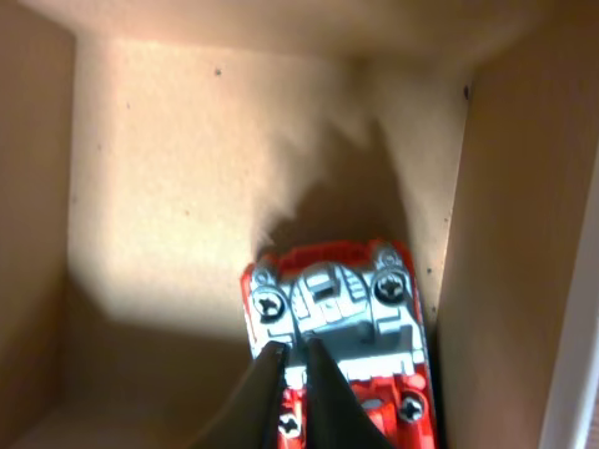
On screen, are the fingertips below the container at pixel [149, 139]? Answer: yes
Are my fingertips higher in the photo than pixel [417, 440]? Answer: yes
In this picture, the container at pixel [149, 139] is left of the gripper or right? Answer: left
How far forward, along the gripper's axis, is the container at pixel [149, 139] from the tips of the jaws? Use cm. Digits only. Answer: 11
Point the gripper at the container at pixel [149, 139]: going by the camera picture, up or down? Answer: up
